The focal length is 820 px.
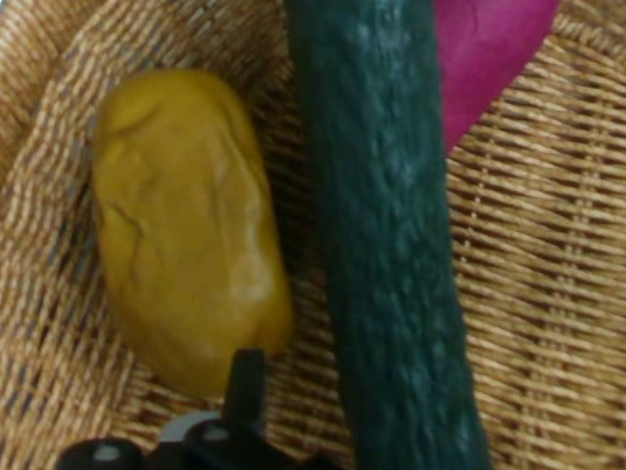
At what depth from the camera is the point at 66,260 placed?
0.853 feet

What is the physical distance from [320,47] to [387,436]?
95mm

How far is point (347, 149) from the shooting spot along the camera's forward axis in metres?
0.20

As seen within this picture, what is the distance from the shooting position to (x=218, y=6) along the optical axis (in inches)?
10.36

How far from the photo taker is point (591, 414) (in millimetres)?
242

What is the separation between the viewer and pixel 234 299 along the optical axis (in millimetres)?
219

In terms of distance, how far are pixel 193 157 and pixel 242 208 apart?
0.02 m

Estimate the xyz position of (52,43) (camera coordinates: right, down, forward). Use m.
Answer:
(-0.077, -0.057, 0.245)

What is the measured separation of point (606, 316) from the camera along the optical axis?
0.25 meters

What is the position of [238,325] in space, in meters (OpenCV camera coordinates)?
(-0.020, 0.024, 0.220)

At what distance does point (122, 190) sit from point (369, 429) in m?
0.09

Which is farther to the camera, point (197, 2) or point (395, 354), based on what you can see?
point (197, 2)

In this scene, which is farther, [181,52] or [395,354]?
[181,52]

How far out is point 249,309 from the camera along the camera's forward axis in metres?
0.22

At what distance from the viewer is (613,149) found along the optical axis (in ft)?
0.85

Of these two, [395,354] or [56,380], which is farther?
[56,380]

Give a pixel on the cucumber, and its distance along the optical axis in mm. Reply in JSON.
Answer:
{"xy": [383, 213], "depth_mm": 195}

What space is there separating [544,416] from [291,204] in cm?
10.1
